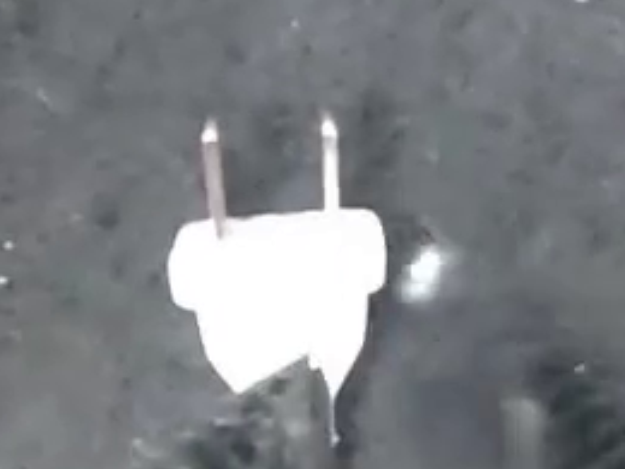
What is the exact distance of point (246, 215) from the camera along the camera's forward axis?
0.424 feet

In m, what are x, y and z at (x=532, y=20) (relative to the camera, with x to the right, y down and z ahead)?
(0.024, -0.024, 0.120)

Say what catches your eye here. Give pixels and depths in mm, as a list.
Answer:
- two-prong plug (277, 289): 124 mm

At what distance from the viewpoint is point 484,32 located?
121 mm

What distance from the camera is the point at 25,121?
5.00 inches

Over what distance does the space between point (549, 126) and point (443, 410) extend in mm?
38

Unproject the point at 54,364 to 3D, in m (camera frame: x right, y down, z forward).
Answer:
(-0.031, 0.016, 0.137)

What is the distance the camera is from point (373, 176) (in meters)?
0.127

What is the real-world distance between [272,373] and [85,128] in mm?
35

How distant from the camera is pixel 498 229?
128 mm

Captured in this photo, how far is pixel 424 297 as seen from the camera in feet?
0.431

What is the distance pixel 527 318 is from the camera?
132mm

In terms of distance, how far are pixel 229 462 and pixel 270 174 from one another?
0.035 meters

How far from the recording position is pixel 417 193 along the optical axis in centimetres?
12.7

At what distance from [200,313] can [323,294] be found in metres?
0.015
